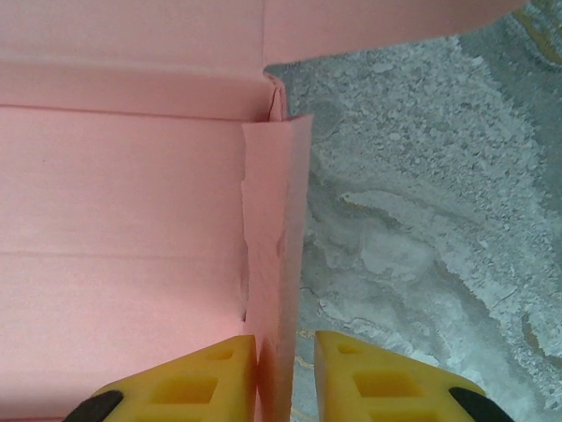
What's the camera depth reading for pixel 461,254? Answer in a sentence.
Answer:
Measured from the camera, pixel 461,254 is 4.8 inches away.
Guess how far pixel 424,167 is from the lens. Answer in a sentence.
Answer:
Measured from the camera, pixel 424,167 is 4.5 inches away.
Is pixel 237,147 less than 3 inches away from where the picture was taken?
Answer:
no
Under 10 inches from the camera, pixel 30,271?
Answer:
yes
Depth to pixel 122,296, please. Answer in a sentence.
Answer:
Pixel 122,296 lies at roughly 4.4 inches from the camera.
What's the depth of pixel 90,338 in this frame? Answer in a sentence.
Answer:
Pixel 90,338 sits 4.5 inches from the camera.
